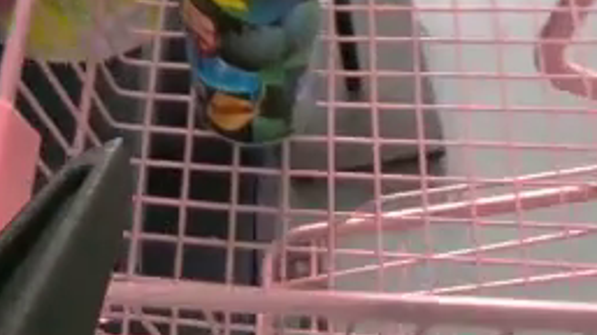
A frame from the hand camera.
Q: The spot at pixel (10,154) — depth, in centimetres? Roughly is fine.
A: Maybe 29 centimeters.
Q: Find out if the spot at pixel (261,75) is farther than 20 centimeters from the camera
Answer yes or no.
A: Yes
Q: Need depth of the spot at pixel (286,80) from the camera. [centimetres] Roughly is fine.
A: The camera is 37 centimeters from the spot at pixel (286,80).
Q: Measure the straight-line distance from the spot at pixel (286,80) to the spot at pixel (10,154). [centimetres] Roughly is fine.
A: Around 14 centimeters.
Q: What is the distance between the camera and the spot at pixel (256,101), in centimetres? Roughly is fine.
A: Around 38 centimeters.
